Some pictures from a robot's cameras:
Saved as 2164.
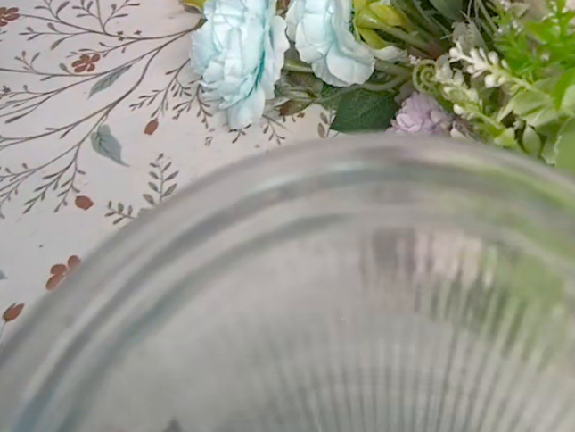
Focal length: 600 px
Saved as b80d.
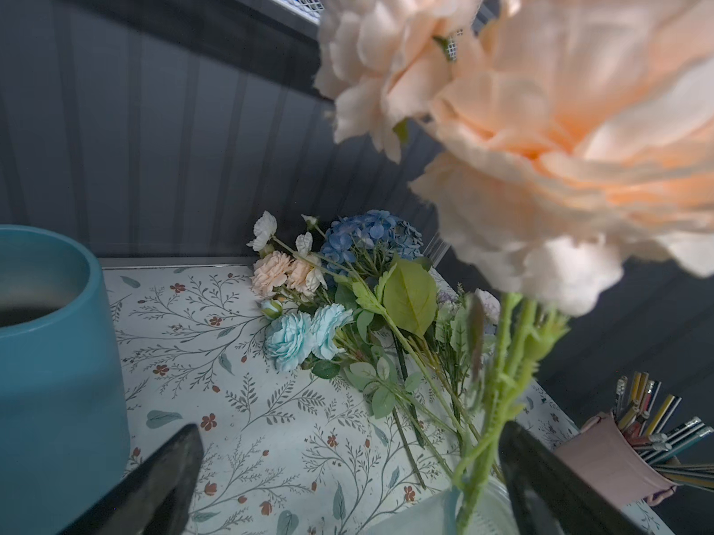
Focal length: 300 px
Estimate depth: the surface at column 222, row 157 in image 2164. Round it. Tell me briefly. About 32cm from the camera.
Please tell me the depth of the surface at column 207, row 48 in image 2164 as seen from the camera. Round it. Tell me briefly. Maybe 30cm.
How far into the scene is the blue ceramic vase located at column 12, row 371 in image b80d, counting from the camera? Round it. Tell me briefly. That's 13cm.
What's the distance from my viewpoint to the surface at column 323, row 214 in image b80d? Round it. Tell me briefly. It's roughly 60cm from the lens.
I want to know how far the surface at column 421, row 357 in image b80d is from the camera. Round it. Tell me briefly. Its depth is about 45cm.
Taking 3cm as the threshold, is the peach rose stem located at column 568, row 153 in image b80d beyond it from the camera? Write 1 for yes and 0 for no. 1
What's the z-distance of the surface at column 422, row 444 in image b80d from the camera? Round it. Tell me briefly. 41cm, roughly.
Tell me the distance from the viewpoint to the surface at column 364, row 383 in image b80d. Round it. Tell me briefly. I'd say 41cm.
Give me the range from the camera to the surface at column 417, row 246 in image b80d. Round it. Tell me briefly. Close to 59cm.
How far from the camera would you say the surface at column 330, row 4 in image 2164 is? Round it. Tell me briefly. Depth: 29cm.
